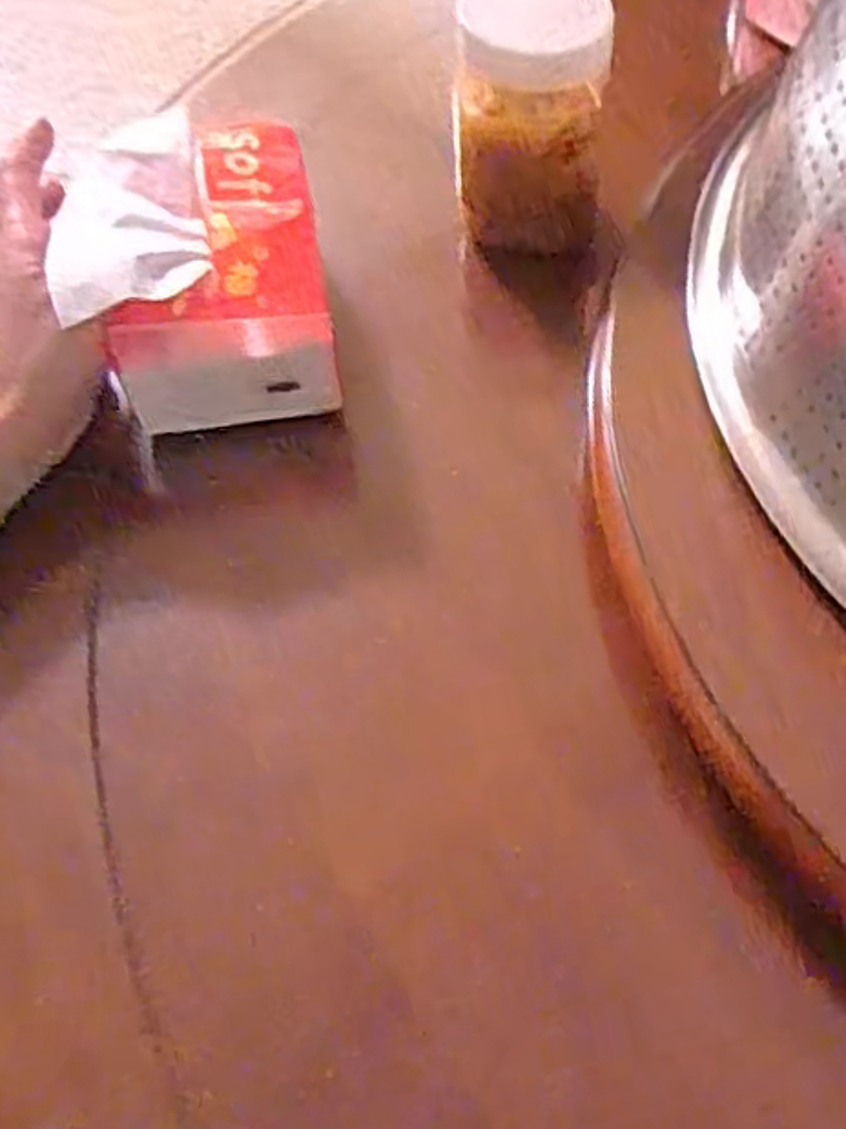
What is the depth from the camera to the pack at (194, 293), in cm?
46.7
